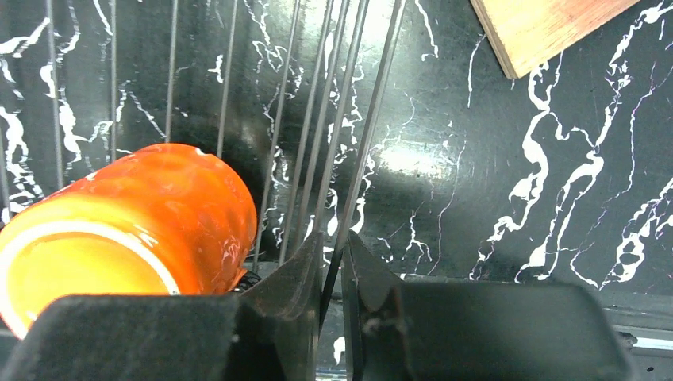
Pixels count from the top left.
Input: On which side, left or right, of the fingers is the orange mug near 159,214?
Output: Going by the photo, left.
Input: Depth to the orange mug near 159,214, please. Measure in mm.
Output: It's roughly 114 mm from the lens.
